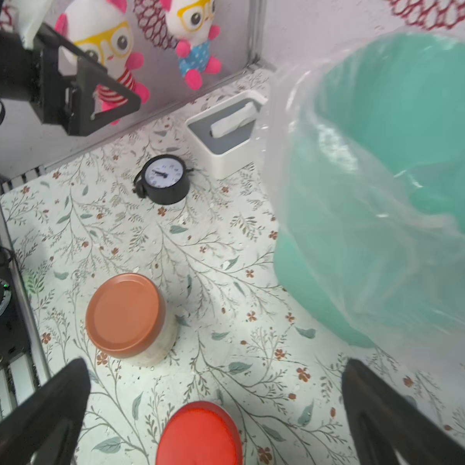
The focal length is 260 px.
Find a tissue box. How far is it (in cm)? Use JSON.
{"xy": [223, 154], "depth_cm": 47.6}
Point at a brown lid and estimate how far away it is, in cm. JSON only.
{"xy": [124, 317], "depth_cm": 28.0}
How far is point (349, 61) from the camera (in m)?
0.240
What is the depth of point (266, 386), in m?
0.335
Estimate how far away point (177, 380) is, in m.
0.343
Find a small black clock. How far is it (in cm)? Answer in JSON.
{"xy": [161, 181], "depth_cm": 47.7}
